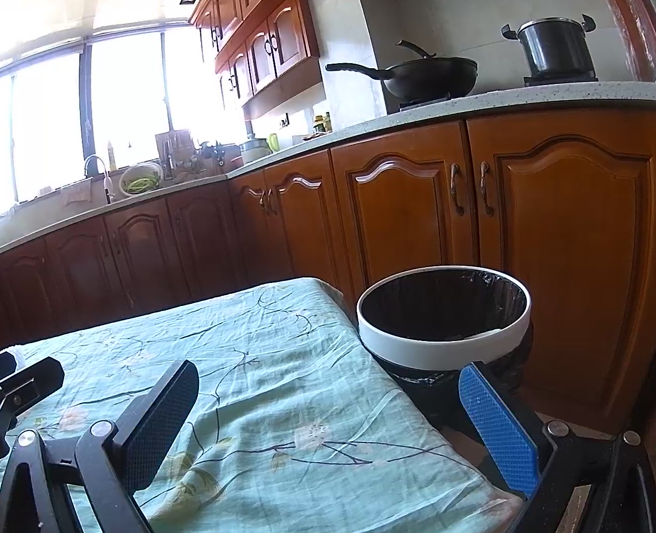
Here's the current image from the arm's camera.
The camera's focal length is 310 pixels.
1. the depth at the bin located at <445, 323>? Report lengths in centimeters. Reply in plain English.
In camera coordinates, the bin located at <445, 323> has a depth of 42.7cm.
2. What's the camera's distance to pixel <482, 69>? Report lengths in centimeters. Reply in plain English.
The estimated depth of pixel <482, 69> from the camera is 91.8cm.
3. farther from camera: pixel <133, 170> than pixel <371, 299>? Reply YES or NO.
YES
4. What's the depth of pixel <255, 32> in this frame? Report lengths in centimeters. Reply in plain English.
Pixel <255, 32> appears at a camera distance of 145.0cm.
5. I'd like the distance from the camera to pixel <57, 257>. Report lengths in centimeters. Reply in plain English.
The camera's distance to pixel <57, 257> comes out to 112.2cm.
